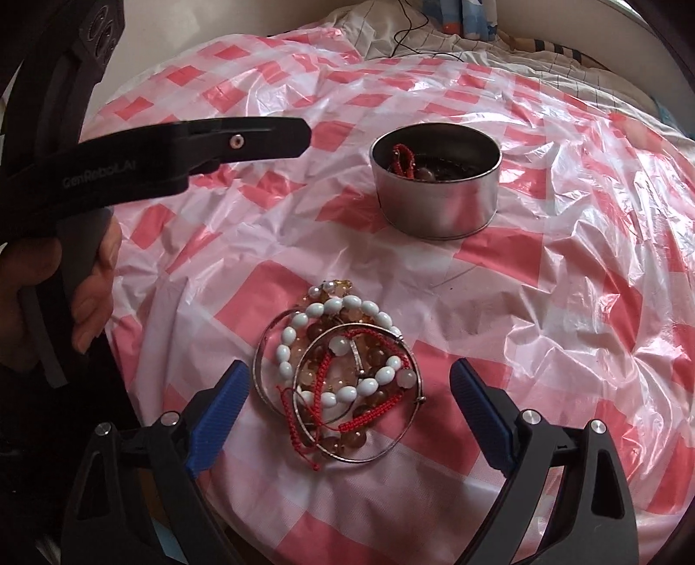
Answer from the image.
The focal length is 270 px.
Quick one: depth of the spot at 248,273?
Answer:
Approximately 17.4 centimetres.
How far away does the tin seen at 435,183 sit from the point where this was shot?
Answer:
Around 14.4 centimetres.
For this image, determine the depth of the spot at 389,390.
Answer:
12.3 centimetres, roughly.
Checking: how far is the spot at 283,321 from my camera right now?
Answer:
Approximately 15.3 centimetres.
